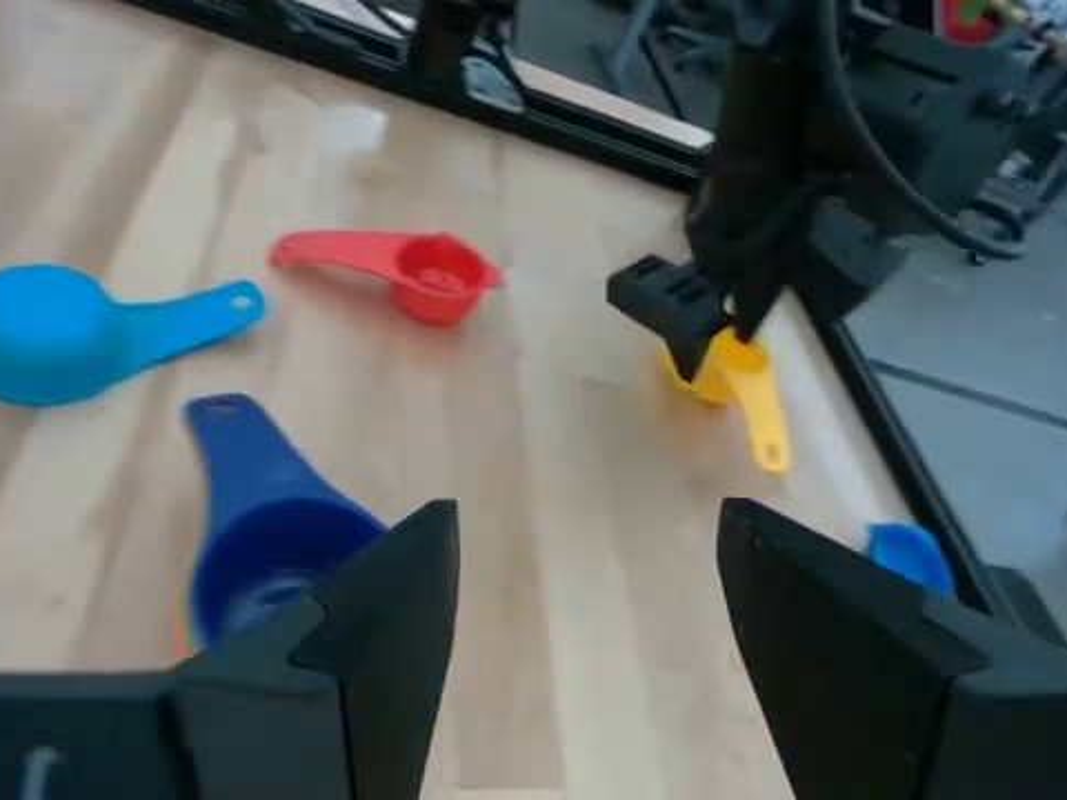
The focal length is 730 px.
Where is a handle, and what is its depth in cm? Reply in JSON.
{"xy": [174, 325], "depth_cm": 35.3}
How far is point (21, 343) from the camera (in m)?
0.292
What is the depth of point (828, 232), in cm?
36.2
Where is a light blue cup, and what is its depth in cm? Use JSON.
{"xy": [52, 343], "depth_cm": 29.8}
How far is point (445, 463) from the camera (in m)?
0.372
